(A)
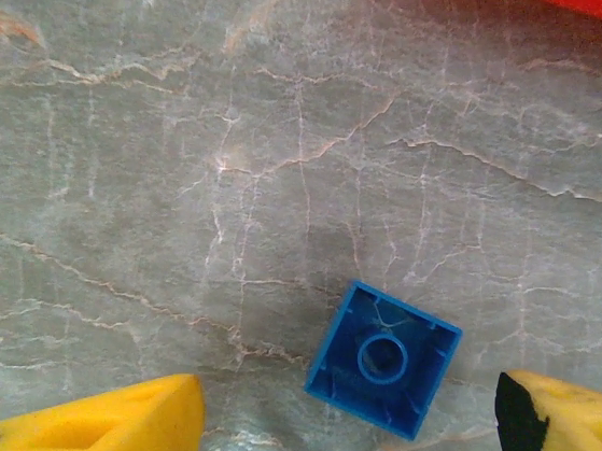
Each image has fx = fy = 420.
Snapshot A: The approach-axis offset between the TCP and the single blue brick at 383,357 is 2.5 centimeters.
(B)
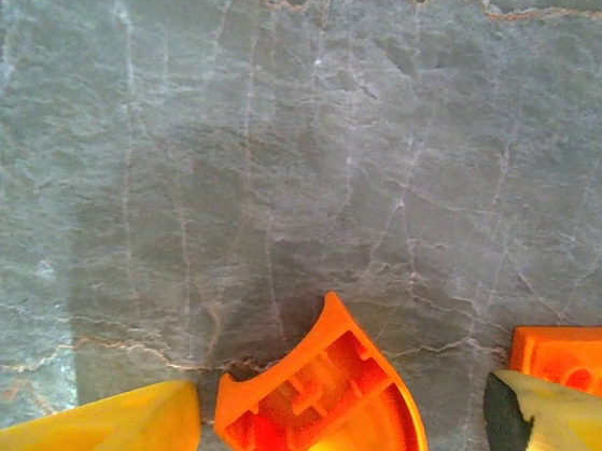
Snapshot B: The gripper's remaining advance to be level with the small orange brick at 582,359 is 0.8 centimeters.
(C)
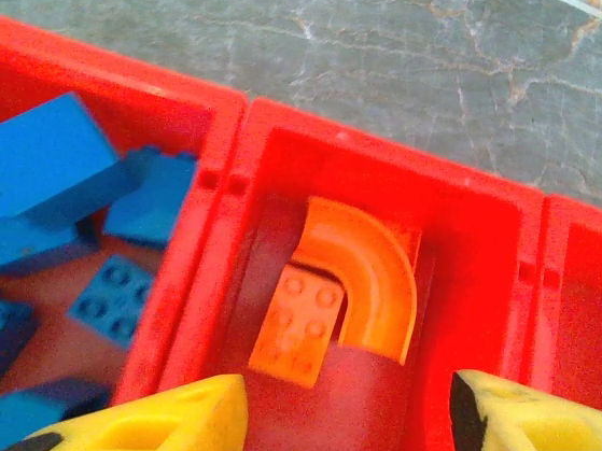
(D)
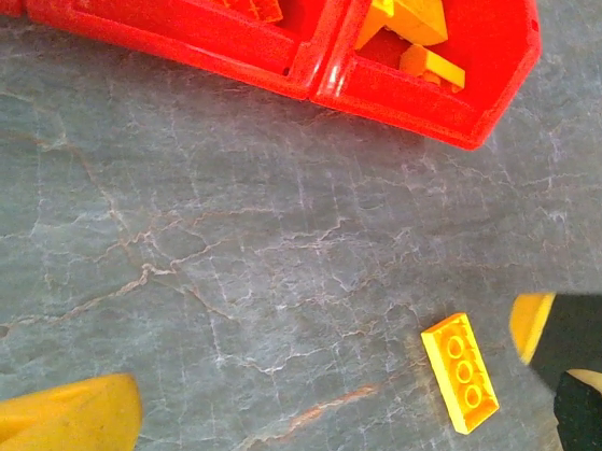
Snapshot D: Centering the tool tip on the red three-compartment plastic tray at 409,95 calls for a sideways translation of 3.5 centimeters right.
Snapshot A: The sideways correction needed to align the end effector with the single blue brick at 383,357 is 1.1 centimeters right.
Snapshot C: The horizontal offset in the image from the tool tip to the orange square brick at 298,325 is 2.1 centimeters left.
